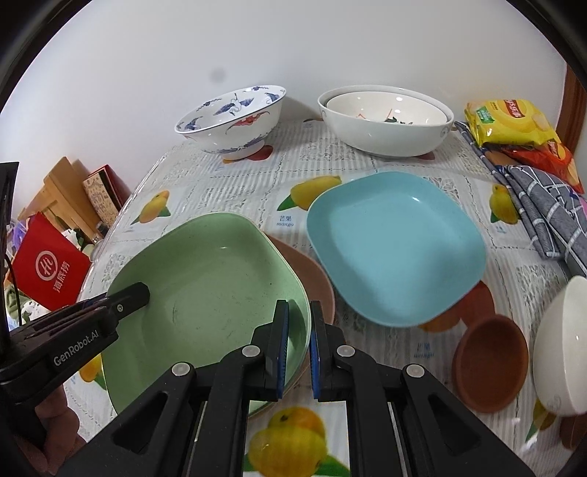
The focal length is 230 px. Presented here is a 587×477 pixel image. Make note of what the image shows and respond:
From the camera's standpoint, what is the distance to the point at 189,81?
0.321m

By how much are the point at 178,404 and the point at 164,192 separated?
0.343 meters

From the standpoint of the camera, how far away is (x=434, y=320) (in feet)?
0.482

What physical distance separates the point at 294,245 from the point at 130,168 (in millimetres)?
614

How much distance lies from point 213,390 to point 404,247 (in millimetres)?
180

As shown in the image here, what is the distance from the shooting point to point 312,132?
343 mm

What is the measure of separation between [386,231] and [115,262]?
34.0cm

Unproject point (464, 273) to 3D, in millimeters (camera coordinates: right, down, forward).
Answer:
(133, 18, 145)

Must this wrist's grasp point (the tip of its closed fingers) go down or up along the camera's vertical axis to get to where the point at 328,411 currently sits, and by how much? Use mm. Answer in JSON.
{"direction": "down", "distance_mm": 73}

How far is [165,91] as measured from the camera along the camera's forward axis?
33.3cm

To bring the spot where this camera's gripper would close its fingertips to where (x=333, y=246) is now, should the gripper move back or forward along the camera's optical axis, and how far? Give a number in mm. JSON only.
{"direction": "forward", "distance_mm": 60}

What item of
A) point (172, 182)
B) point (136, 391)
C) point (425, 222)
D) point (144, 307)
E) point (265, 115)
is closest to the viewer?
point (136, 391)

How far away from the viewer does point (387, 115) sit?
0.316 meters

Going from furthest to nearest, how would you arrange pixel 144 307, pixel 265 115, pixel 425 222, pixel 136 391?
pixel 265 115 > pixel 425 222 > pixel 144 307 > pixel 136 391

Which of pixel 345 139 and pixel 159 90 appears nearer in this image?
pixel 345 139

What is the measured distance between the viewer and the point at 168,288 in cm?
15.8

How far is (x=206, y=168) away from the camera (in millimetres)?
326

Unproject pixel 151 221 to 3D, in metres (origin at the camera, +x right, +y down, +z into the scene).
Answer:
(-0.209, -0.040, 0.272)

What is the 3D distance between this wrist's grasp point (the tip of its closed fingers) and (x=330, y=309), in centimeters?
2.0

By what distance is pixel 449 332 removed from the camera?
13.9 centimetres

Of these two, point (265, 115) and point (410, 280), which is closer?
point (410, 280)

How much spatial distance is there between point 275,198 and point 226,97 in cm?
26.8

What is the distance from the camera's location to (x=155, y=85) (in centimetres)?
31.7

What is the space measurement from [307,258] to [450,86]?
43.6cm

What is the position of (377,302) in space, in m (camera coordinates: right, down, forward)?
(0.059, 0.039, 0.159)

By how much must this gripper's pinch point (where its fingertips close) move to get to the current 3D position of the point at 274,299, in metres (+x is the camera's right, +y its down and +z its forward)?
(-0.015, -0.006, 0.005)

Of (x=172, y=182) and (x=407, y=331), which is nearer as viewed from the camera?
(x=407, y=331)
